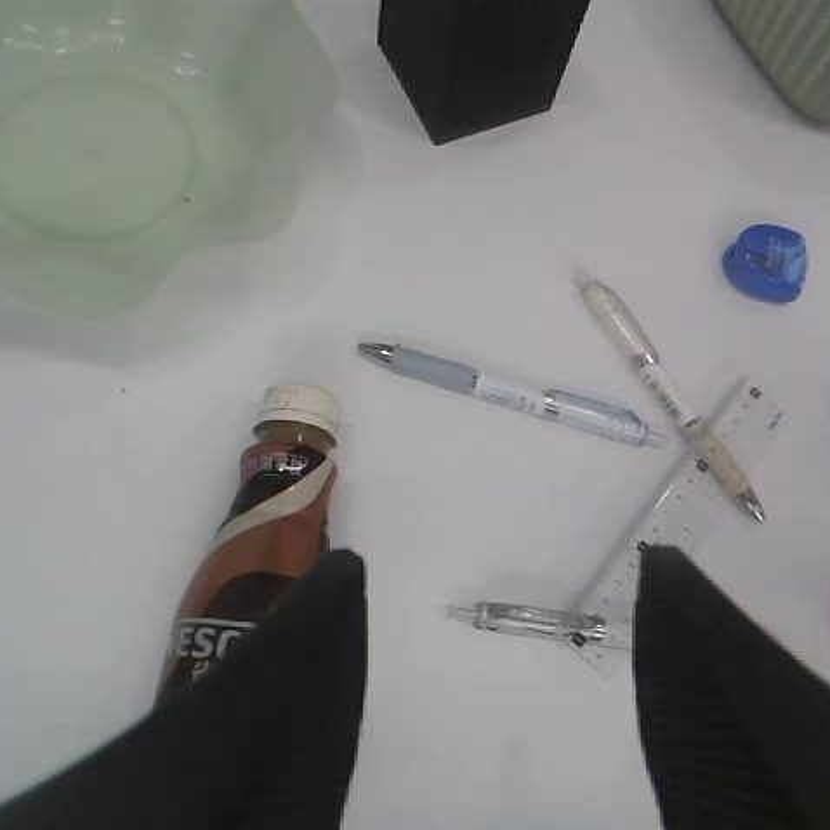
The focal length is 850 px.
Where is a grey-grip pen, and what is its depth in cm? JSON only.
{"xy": [596, 417], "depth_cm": 39.7}
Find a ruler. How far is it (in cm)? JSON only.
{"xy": [688, 504], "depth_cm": 38.7}
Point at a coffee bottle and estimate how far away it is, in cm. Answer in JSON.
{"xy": [271, 539], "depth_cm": 30.9}
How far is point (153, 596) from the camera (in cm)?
34.0
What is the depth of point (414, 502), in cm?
37.4
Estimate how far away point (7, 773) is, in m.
0.309
